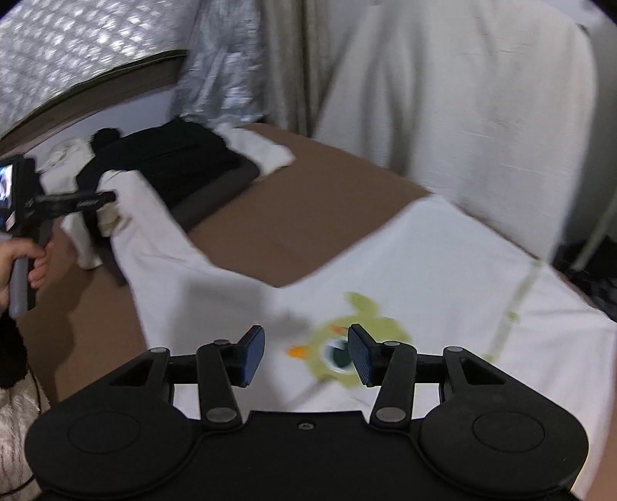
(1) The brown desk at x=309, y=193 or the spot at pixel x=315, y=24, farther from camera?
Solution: spot at pixel x=315, y=24
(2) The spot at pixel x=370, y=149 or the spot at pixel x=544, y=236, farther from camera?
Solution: spot at pixel x=370, y=149
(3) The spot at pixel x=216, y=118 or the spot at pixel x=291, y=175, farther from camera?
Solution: spot at pixel x=216, y=118
